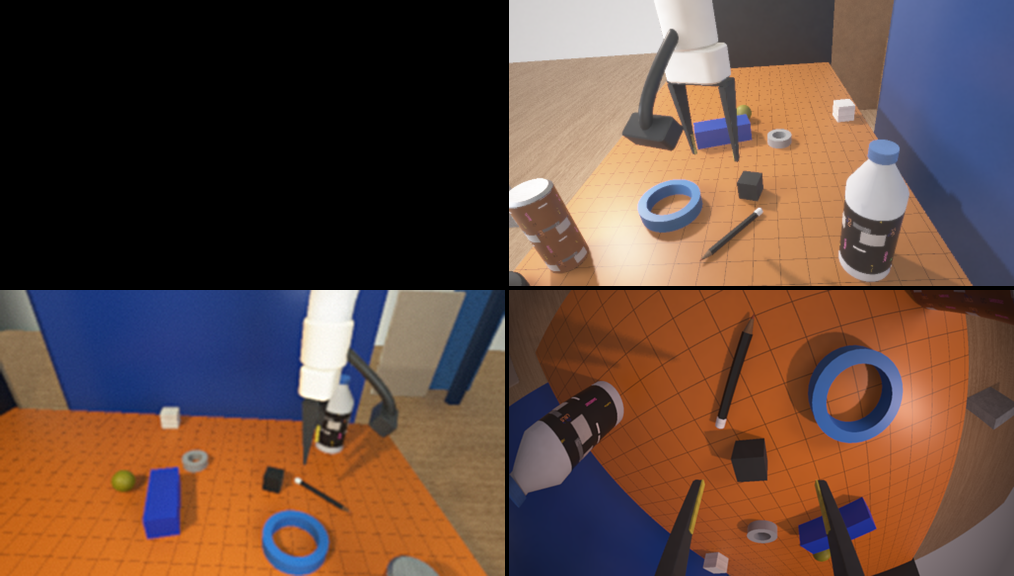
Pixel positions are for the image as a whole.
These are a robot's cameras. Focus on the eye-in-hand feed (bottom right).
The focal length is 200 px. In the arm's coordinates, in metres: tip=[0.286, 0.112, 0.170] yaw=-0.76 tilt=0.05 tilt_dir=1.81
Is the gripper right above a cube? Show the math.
Cube: pixel (750, 460)
Going straight down, the gripper lands at: (764, 401)
Gap right in the picture ≈ -0.014 m
Gap up in the picture ≈ -0.053 m
Picture right, in the arm's axes = (cos(yaw), sin(yaw)) = (cos(-0.76), sin(-0.76)) = (0.725, -0.689)
Picture up, in the arm's axes = (-sin(yaw), cos(yaw)) = (0.689, 0.725)
Move = gap right · picture right + gap up · picture up = -0.014 · (0.725, -0.689) + (-0.053) · (0.689, 0.725) = (-0.047, -0.029) m
Goal = tip + move = (0.286, 0.112) + (-0.047, -0.029) = (0.239, 0.083) m
Length of the move = √((-0.047)² + (-0.029)²) = 0.055 m
Lined up (within 0.02 m)? 0.055 ≥ 0.02, so no
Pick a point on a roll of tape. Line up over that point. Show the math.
Roll of tape: pixel (879, 412)
Going straight down, the gripper lands at: (764, 401)
Gap right in the picture ≈ 0.132 m
Gap up in the picture ≈ -0.001 m
Picture right, in the arm's axes = (cos(yaw), sin(yaw)) = (cos(-0.76), sin(-0.76)) = (0.725, -0.689)
Picture up, in the arm's axes = (-sin(yaw), cos(yaw)) = (0.689, 0.725)
Move = gap right · picture right + gap up · picture up = 0.132 · (0.725, -0.689) + (-0.001) · (0.689, 0.725) = (0.095, -0.092) m
Goal = tip + move = (0.286, 0.112) + (0.095, -0.092) = (0.381, 0.020) m
Length of the move = √(0.095² + (-0.092)²) = 0.132 m
Lined up before the move (within 0.02 m)? 0.132 ≥ 0.02, so no
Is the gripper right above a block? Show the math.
Block: pixel (852, 521)
Going straight down, the gripper lands at: (764, 401)
Gap right in the picture ≈ 0.144 m
Gap up in the picture ≈ -0.179 m
Picture right, in the arm's axes = (cos(yaw), sin(yaw)) = (cos(-0.76), sin(-0.76)) = (0.725, -0.689)
Picture up, in the arm's axes = (-sin(yaw), cos(yaw)) = (0.689, 0.725)
Move = gap right · picture right + gap up · picture up = 0.144 · (0.725, -0.689) + (-0.179) · (0.689, 0.725) = (-0.019, -0.229) m
Goal = tip + move = (0.286, 0.112) + (-0.019, -0.229) = (0.267, -0.117) m
Length of the move = √((-0.019)² + (-0.229)²) = 0.230 m
Lined up (within 0.02 m)? 0.230 ≥ 0.02, so no
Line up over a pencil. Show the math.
Pencil: pixel (735, 373)
Going straight down, the gripper lands at: (764, 401)
Gap right in the picture ≈ -0.029 m
Gap up in the picture ≈ 0.033 m
Picture right, in the arm's axes = (cos(yaw), sin(yaw)) = (cos(-0.76), sin(-0.76)) = (0.725, -0.689)
Picture up, in the arm's axes = (-sin(yaw), cos(yaw)) = (0.689, 0.725)
Move = gap right · picture right + gap up · picture up = -0.029 · (0.725, -0.689) + 0.033 · (0.689, 0.725) = (0.002, 0.044) m
Goal = tip + move = (0.286, 0.112) + (0.002, 0.044) = (0.288, 0.156) m
Length of the move = √(0.002² + 0.044²) = 0.044 m
Lined up before the move (within 0.02 m)? 0.044 ≥ 0.02, so no
